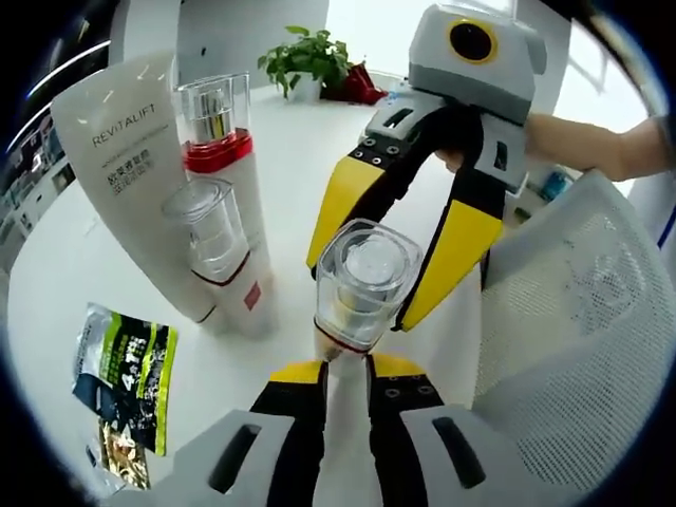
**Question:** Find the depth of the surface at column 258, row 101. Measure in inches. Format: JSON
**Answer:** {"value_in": 27.6}

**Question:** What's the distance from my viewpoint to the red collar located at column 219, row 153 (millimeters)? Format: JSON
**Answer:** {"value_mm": 91}

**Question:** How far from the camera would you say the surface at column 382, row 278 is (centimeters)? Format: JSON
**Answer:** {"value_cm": 6.4}

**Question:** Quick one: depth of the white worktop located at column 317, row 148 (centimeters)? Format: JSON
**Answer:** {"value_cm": 39.5}

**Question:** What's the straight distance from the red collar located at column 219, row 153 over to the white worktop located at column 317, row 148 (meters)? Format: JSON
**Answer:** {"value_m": 0.339}

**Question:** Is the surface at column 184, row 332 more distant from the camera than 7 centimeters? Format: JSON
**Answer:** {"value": true}

